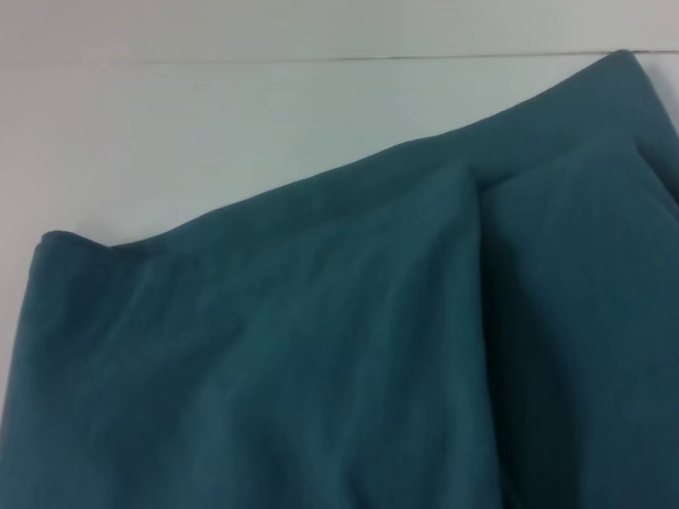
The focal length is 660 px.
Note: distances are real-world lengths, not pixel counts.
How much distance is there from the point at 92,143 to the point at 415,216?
23.0cm

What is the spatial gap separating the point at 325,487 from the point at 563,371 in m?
0.094

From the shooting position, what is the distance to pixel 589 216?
25.0cm

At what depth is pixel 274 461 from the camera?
0.255 meters

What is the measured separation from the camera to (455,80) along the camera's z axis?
1.060ft

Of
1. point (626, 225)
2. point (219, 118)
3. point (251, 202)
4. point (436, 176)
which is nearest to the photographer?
point (626, 225)

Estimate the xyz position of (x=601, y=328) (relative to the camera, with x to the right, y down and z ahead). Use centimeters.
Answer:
(9.0, 2.5, 22.9)

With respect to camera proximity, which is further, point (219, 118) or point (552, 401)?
point (219, 118)

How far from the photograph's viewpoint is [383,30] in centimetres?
36.2

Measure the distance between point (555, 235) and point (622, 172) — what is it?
3.6 centimetres

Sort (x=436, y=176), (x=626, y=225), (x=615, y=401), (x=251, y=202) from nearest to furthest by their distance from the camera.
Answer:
(x=615, y=401) → (x=626, y=225) → (x=436, y=176) → (x=251, y=202)

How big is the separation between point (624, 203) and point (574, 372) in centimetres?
6.8

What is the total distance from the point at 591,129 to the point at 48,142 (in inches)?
12.95

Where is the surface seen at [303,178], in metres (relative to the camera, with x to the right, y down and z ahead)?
(-0.017, -0.037, 0.324)

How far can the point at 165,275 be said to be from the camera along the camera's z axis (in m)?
0.325

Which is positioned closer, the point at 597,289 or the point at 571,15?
the point at 597,289

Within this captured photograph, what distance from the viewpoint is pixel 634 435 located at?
20.9 centimetres

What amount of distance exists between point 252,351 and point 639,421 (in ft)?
0.492

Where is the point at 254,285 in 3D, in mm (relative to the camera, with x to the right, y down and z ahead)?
(-39, 14, 302)

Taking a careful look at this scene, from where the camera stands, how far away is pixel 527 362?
23.5 cm

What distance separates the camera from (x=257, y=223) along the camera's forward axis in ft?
1.049

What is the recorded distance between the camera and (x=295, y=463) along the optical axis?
0.828ft

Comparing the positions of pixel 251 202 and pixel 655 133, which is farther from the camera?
pixel 251 202
